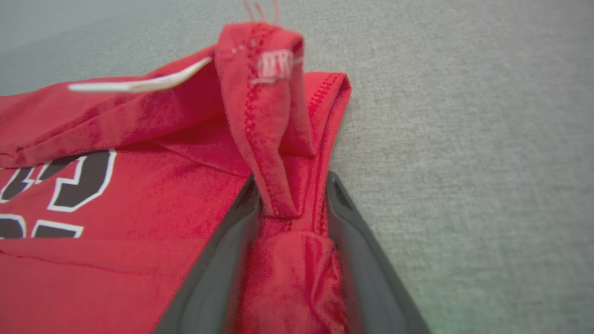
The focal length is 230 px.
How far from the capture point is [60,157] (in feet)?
0.420

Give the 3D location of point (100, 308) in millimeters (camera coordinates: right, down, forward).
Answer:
(-78, 58, 86)

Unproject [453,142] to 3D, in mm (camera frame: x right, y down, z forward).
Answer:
(69, -10, 97)

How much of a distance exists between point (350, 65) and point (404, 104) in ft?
0.137

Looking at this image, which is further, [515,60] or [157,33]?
[157,33]

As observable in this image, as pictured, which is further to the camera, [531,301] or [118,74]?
[118,74]

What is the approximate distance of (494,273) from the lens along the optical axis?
2.85 inches

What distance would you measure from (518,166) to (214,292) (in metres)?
0.120

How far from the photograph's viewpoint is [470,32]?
0.133 m

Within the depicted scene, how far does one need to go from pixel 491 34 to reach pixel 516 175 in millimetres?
98

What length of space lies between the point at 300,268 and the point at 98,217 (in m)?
0.103

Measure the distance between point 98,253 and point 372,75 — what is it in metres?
0.160

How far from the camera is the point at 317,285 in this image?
0.077 metres

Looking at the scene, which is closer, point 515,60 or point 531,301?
point 531,301

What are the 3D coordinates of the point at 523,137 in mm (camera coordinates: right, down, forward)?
(98, -12, 93)

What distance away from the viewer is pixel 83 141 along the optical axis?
0.390ft

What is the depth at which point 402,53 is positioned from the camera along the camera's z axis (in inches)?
5.15

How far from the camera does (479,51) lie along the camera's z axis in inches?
4.83

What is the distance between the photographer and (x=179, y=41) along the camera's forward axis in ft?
0.611

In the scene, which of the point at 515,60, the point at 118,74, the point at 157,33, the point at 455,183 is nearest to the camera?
the point at 455,183

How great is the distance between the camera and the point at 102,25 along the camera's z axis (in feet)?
0.898

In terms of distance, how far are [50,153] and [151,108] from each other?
0.277 ft

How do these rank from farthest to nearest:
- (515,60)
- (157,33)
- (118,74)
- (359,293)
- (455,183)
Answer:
(157,33) > (118,74) > (515,60) > (455,183) > (359,293)
